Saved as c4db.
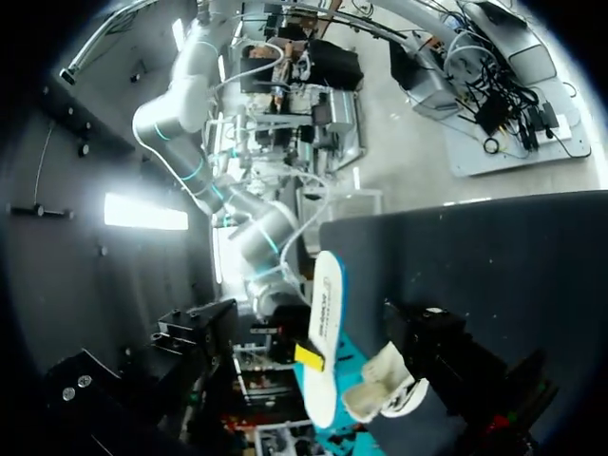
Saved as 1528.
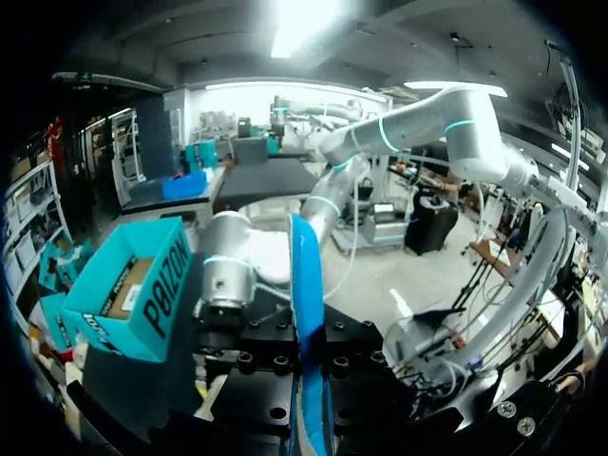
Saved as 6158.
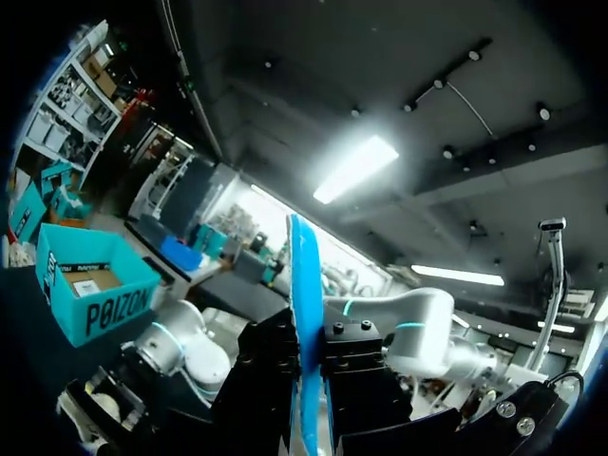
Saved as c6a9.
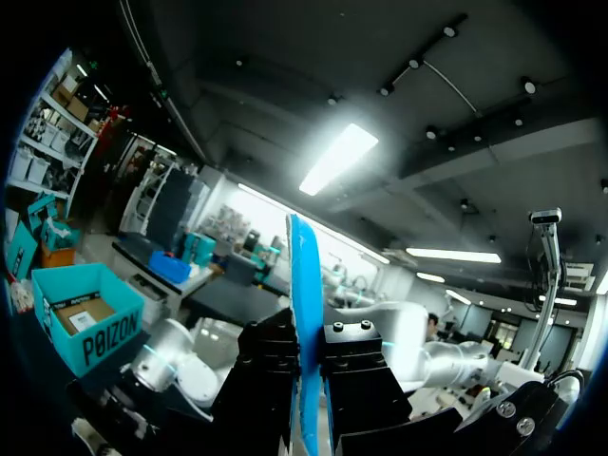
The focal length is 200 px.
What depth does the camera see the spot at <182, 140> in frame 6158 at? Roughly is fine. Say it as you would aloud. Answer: three thousand nine hundred six millimetres
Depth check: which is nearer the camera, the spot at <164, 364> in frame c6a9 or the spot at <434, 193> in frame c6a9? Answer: the spot at <164, 364> in frame c6a9
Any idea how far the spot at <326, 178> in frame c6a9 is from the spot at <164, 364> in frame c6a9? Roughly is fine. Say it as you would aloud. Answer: three thousand forty-nine millimetres
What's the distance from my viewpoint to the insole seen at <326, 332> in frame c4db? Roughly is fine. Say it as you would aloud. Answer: one hundred eighty-eight millimetres
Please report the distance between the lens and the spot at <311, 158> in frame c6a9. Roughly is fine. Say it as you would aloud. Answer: three thousand six hundred two millimetres
